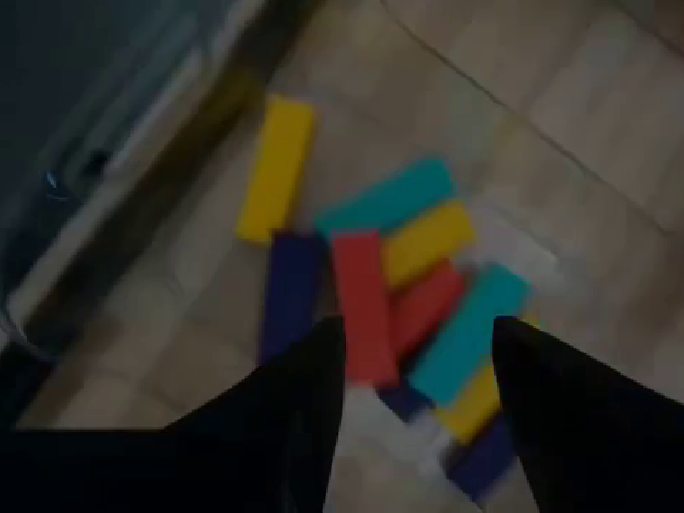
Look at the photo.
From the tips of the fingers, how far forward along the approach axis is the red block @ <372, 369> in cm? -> 9.4
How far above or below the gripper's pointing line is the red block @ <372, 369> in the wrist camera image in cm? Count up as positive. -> -7.0
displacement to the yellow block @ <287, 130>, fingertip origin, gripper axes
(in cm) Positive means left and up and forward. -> 5.9, 3.8, 14.5
